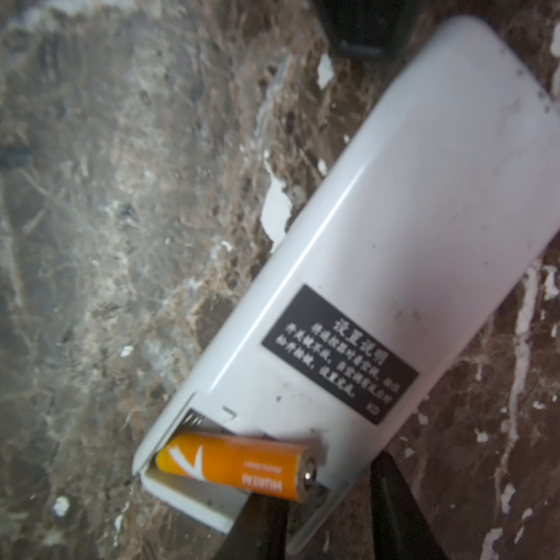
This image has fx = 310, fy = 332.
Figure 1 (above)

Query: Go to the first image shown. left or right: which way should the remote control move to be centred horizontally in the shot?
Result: left
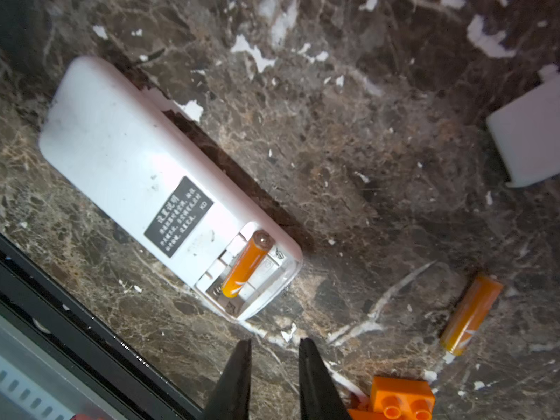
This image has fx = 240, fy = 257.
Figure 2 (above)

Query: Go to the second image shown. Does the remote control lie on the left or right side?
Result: left
